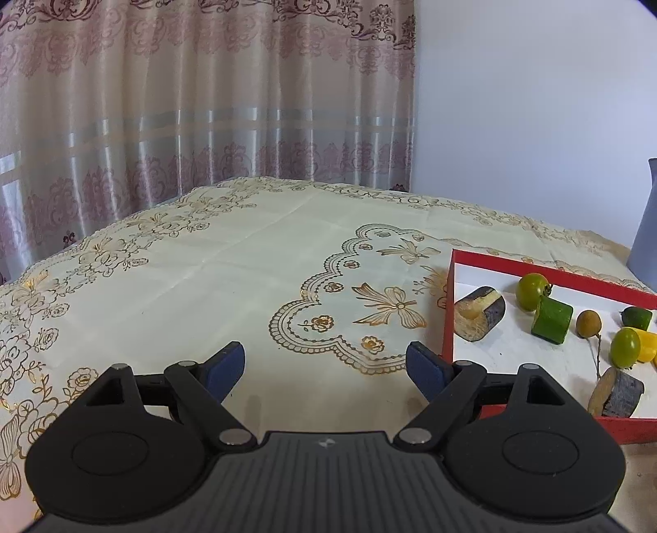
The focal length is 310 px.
The 3D distance between the spot at pixel <491, 46> and the desk at pixel <205, 279> comes to one hundred twenty-eight centimetres.
The 3D distance between the spot at pixel <364, 253> and the spot at pixel <567, 375> comes to twenty-five centimetres.
The 3D distance between the spot at pixel <227, 224> and the spot at pixel <479, 386> comes to forty centimetres.
The 3D distance between the spot at pixel <170, 226> and the spot at pixel <379, 209> comes to thirty-three centimetres.
The camera sees the desk at pixel <205, 279> at a depth of twenty-nine centimetres.
The distance between the lens and the spot at pixel <567, 375> is seventeen centimetres.
